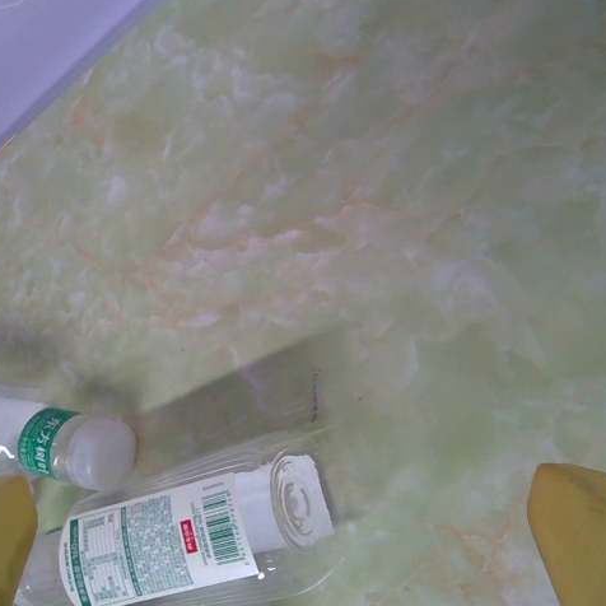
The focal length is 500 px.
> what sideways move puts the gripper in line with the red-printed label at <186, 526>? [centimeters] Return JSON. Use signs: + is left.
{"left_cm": 3.5}
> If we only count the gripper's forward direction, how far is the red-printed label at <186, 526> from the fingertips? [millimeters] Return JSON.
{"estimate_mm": 72}
